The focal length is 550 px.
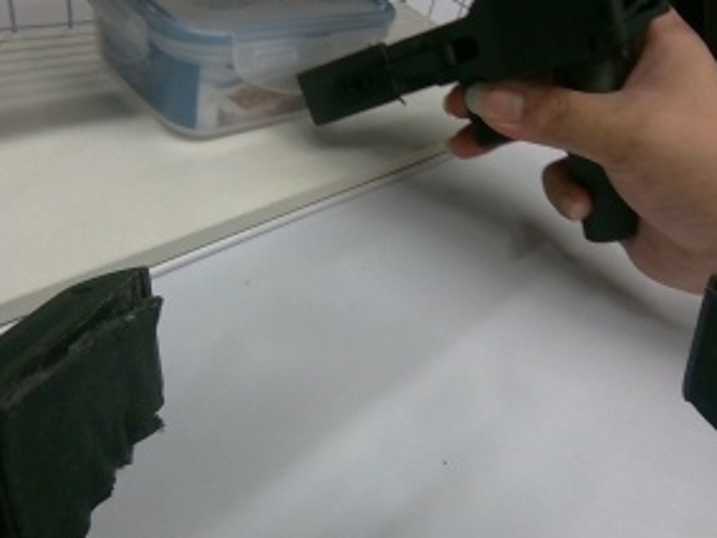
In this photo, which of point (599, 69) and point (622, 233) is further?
point (622, 233)

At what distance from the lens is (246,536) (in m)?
0.146

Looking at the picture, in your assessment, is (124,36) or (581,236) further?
(581,236)

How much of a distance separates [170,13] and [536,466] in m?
0.212

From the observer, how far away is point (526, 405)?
20.1 cm

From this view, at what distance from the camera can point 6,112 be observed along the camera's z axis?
0.728ft

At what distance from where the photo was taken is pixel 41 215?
0.189 metres

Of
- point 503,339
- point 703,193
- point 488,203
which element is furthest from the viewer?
point 488,203

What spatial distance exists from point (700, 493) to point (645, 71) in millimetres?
155

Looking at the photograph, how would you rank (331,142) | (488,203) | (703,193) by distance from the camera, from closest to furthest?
(703,193)
(331,142)
(488,203)

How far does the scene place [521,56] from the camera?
185 millimetres

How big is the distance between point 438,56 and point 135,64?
13.1cm

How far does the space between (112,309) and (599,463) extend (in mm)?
176

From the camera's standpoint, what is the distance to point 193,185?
0.721 ft

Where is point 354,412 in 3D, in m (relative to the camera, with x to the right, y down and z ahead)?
(-0.001, 0.048, 0.181)

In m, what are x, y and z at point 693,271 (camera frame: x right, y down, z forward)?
(0.135, 0.001, 0.216)

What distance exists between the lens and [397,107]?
31.2cm

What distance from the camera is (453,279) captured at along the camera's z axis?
0.789 ft

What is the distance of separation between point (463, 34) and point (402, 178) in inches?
4.20

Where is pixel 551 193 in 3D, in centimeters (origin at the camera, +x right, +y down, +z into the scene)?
(8.6, -3.4, 24.1)

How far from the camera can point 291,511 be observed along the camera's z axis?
6.04 inches

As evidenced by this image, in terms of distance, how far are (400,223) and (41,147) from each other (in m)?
0.151

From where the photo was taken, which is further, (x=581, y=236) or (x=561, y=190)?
(x=581, y=236)
